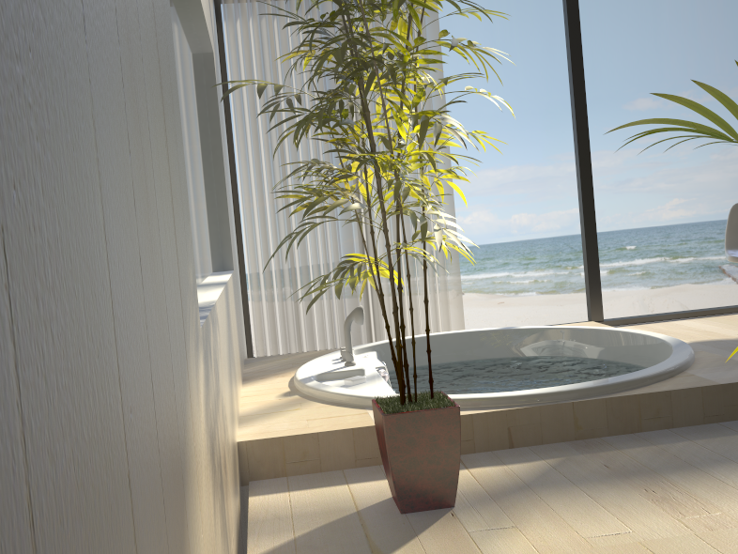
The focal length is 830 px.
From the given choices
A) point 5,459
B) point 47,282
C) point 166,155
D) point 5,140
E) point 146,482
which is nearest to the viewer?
point 5,459

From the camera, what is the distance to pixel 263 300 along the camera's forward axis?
459cm

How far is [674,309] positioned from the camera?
49.6 feet

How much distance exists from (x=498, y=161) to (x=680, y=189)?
3278 mm

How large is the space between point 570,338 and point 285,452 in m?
1.92

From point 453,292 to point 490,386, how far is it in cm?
129

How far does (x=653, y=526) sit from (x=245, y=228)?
10.1 feet

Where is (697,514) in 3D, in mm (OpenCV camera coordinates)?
(772, 557, 1984)

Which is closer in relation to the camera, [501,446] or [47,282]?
[47,282]

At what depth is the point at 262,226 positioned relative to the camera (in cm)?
458

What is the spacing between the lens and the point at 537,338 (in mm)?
4109

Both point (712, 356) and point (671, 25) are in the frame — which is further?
point (671, 25)

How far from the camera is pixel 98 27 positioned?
0.70 metres

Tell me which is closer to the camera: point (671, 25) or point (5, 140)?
point (5, 140)

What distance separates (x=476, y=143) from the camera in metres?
15.2

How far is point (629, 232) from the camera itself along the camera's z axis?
15109mm

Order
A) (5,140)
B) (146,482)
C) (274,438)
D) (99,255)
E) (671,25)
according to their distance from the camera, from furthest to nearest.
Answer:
(671,25) → (274,438) → (146,482) → (99,255) → (5,140)

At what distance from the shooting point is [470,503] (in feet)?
7.16

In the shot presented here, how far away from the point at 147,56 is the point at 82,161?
0.52m

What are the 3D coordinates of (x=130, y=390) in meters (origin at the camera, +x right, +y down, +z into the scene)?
(-0.20, 0.10, 0.70)

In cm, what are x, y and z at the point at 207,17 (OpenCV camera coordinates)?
(-64, -103, 325)

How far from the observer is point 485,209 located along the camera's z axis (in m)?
15.3

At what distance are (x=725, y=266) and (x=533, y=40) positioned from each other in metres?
5.30
